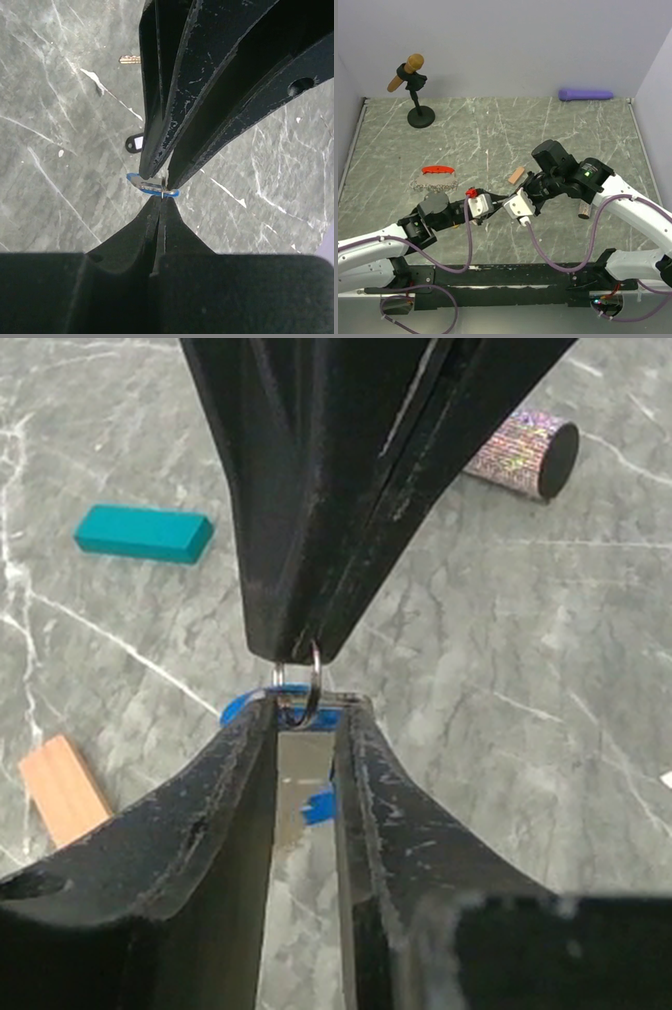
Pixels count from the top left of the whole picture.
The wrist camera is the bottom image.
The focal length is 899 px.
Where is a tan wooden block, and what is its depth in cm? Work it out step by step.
Position in the image: (67, 789)
Endpoints: (34, 804), (92, 773)
Size in the image = sqrt((92 - 34)^2 + (804 - 773)^2) = 66 px
Actual size ≈ 2.8 cm
Depth = focal length * actual size / size in the image = 899 * 2.8 / 66 = 38.1 cm
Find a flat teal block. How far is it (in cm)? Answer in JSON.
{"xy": [144, 534], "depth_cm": 48.0}
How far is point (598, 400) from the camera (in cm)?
47.5
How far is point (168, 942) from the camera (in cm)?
6.1
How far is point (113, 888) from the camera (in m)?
0.07
